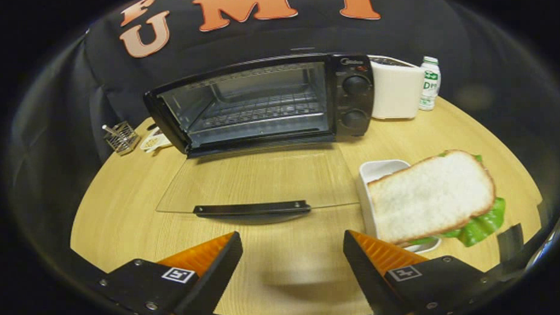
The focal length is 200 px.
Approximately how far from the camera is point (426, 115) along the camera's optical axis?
1.212 feet

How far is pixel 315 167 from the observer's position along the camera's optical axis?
314 millimetres

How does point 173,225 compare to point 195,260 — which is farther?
point 173,225

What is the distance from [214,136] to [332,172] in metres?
0.229

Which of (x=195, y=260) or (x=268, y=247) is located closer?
(x=195, y=260)

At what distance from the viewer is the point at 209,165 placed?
372 millimetres

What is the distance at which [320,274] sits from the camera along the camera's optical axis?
0.186m

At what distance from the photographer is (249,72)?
25.8 centimetres

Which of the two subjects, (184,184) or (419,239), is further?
(184,184)

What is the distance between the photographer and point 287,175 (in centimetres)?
31.5

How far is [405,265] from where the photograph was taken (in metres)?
0.074

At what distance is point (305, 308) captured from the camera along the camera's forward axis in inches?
6.14

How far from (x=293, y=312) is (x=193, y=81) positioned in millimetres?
373

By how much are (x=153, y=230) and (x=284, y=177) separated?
26.0 centimetres

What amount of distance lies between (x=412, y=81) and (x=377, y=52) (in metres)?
0.398

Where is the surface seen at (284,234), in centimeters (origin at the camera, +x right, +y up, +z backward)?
(0.5, -11.5, -23.9)

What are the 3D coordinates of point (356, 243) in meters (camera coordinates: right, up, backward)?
(0.050, -0.066, -0.113)

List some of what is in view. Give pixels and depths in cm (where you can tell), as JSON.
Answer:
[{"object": "small bottle", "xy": [429, 83], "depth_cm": 33.5}, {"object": "dark handle", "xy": [252, 208], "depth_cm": 25.5}, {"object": "black toaster oven", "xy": [264, 103]}, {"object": "small white dish", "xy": [379, 172]}, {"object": "small wire basket", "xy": [121, 137]}, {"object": "round wooden table", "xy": [288, 281], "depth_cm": 18.7}]
